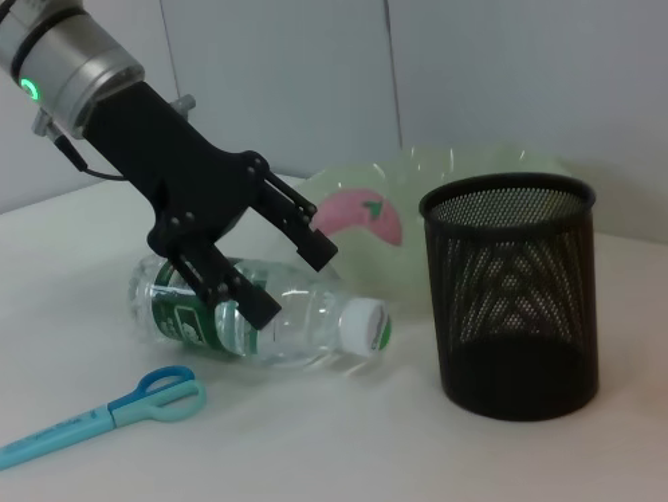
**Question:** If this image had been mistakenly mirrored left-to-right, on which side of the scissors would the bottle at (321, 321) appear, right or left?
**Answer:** left

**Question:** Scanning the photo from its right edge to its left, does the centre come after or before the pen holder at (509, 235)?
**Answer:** after

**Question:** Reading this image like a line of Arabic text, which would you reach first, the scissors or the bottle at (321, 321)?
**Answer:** the bottle

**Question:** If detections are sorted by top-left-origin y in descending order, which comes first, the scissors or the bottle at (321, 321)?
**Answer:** the scissors

